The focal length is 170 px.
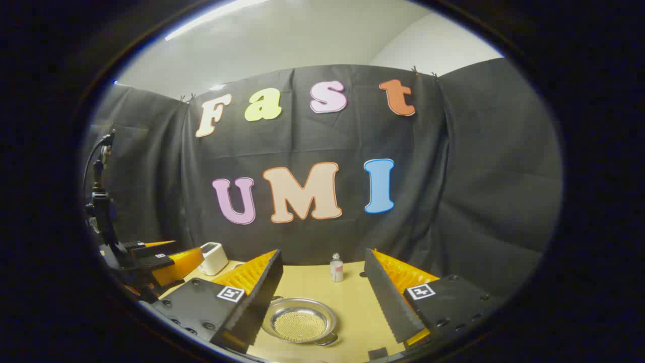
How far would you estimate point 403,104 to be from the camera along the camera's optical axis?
0.72 meters

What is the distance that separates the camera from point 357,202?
79.6 centimetres

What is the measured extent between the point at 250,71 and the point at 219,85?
243 mm

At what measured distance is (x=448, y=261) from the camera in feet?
2.15

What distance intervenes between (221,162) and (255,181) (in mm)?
266

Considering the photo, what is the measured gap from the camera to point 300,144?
0.76 meters

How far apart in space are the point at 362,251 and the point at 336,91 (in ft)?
3.34

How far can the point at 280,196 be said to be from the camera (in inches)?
30.99

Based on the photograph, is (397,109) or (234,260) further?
(234,260)

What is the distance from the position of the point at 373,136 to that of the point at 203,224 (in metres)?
1.20

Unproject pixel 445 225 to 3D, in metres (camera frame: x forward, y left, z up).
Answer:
(0.734, -0.723, -0.264)

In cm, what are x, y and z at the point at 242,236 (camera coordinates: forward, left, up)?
(83.3, 47.8, -34.2)

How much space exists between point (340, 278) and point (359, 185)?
0.53 metres

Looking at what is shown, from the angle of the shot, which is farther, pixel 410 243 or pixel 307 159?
pixel 410 243

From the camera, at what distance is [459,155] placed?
0.65 m

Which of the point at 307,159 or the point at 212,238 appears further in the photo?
the point at 212,238

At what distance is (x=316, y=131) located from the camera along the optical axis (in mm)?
755

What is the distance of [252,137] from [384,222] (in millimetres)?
872

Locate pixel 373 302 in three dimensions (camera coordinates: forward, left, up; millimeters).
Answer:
(483, -210, -551)

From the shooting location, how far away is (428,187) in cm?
79.4

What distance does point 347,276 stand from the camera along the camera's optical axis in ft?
2.37
